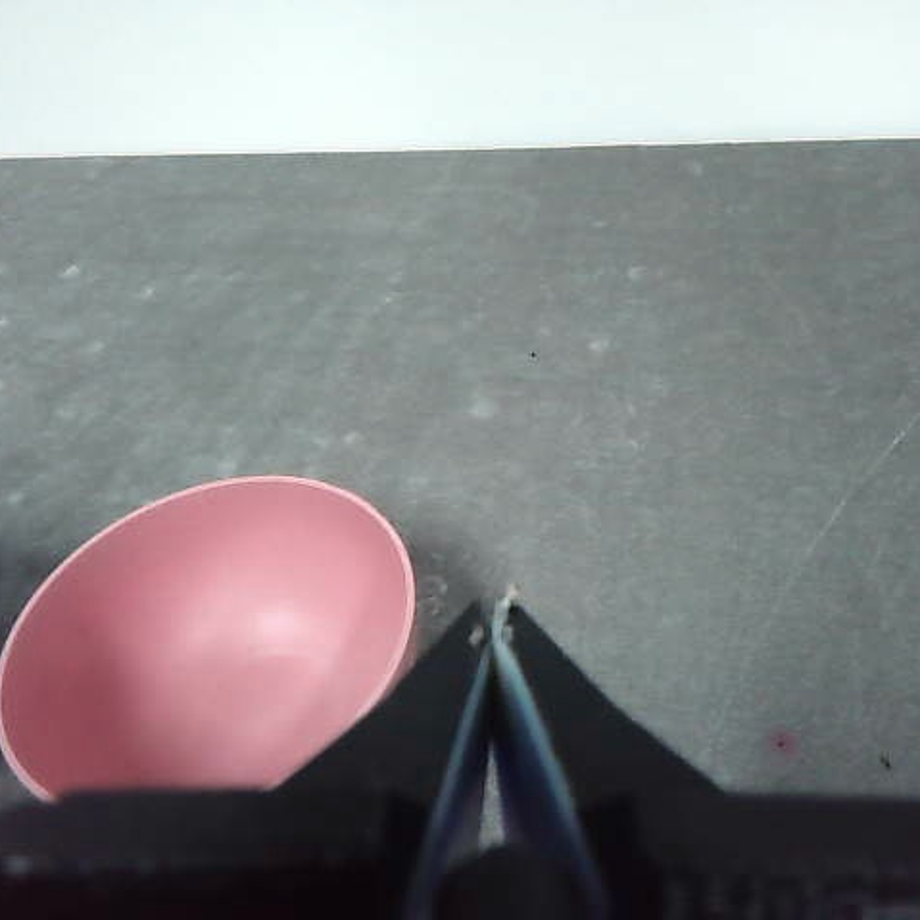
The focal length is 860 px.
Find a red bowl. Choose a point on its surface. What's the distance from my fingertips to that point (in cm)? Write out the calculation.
Where the fingertips would meet: at (492, 623), depth ≈ 13.4 cm
Red bowl: at (229, 627), depth ≈ 37.9 cm
Ahead = object depth − fingertip depth = 37.9 − 13.4 = 24.5 cm
Right of the fingertips ≈ -11.5 cm
Down from the fingertips ≈ 4.9 cm
Distance = √(ahead² + right² + down²) = √(24.5² + (-11.5)² + 4.9²) = 27.5 cm
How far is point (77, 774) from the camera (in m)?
0.30
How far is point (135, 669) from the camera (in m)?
0.36
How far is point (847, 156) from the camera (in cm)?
67.2
